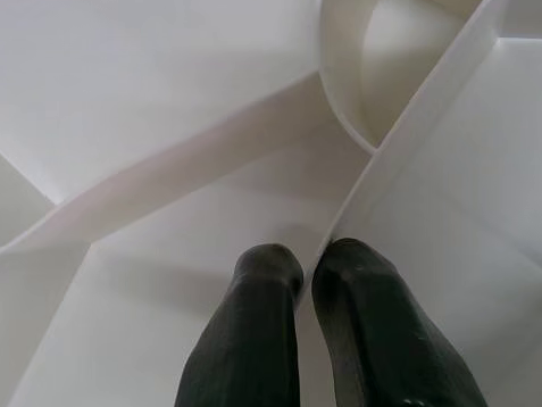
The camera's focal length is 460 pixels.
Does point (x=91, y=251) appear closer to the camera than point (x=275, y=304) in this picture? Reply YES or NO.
NO.
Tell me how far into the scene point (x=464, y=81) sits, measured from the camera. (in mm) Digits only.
107
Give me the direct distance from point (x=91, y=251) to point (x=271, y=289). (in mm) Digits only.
88
